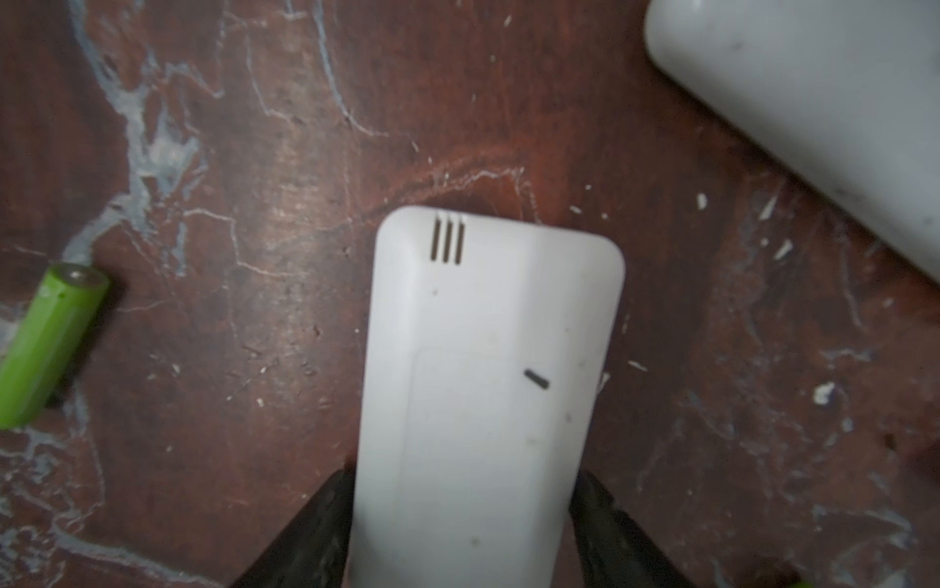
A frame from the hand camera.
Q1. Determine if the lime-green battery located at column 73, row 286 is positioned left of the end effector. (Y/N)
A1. Y

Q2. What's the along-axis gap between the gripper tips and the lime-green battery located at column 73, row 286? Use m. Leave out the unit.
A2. 0.009

